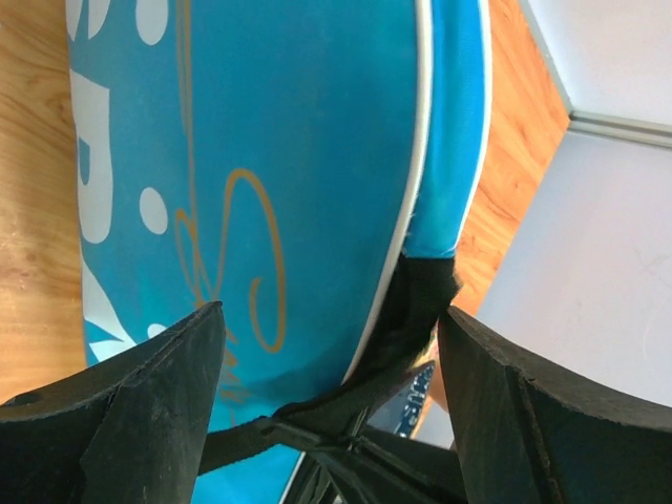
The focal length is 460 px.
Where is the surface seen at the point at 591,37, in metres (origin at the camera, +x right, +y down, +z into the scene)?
(0.329, -0.276, 0.581)

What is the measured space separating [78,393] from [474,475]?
0.296 ft

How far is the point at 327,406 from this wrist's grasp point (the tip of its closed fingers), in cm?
3.8

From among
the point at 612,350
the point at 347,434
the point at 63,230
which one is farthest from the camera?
the point at 612,350

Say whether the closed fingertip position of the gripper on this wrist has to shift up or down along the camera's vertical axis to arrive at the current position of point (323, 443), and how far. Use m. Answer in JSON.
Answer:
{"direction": "down", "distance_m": 0.064}

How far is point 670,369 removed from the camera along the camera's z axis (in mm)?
668

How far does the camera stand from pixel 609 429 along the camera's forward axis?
0.057 meters

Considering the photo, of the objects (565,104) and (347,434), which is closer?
(347,434)

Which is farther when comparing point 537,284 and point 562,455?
point 537,284

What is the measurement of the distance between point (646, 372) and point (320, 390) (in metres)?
0.723

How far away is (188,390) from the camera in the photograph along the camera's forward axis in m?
0.110

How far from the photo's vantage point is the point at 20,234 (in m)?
0.266

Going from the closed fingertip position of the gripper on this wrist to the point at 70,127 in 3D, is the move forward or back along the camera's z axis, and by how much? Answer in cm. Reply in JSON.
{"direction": "forward", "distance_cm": 11.5}

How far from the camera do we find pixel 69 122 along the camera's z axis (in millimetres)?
262

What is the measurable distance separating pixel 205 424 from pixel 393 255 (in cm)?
7.0

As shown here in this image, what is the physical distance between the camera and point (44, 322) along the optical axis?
0.294 meters

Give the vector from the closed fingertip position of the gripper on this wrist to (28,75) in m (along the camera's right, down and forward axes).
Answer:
(-0.163, -0.114, 0.092)

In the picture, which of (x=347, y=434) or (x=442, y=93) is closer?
(x=442, y=93)

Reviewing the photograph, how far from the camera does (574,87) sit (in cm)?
71.6

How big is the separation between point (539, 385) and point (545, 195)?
2.732 feet

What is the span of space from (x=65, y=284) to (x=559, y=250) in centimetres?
75.9

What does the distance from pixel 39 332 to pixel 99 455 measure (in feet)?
0.901

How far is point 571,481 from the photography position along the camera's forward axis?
0.066 meters

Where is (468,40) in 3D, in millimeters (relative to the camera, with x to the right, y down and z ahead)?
(30, -48, 103)

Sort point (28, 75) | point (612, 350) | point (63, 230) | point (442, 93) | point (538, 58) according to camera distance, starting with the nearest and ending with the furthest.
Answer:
point (442, 93)
point (28, 75)
point (63, 230)
point (538, 58)
point (612, 350)

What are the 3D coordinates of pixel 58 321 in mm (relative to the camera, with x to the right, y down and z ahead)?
(-185, 47, 299)

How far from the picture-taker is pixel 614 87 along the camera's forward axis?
67.1 cm
